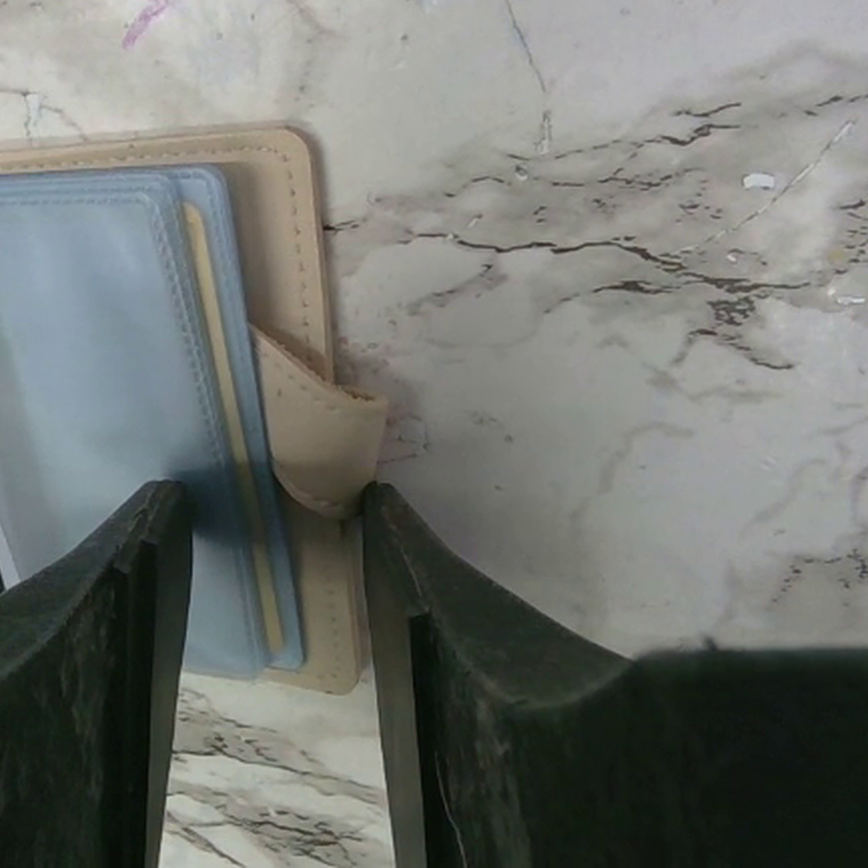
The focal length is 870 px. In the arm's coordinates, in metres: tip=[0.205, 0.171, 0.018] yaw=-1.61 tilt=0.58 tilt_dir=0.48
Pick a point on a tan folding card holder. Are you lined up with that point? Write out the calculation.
Tan folding card holder: pixel (321, 417)
Where the gripper would land: (275, 502)
Error right in the image ≈ 0.009 m
Error up in the image ≈ 0.016 m
Image right, in the arm's axes = (cos(yaw), sin(yaw)) = (cos(-1.61), sin(-1.61)) = (-0.039, -0.999)
Image up, in the arm's axes = (-sin(yaw), cos(yaw)) = (0.999, -0.039)
Move = error right · image right + error up · image up = 0.009 · (-0.039, -0.999) + 0.016 · (0.999, -0.039) = (0.016, -0.010) m
New position = tip + move = (0.205, 0.171) + (0.016, -0.010) = (0.221, 0.161) m
Length of the move = √(0.016² + (-0.010)²) = 0.019 m
Lined up (within 0.02 m)? 0.019 < 0.02, so yes
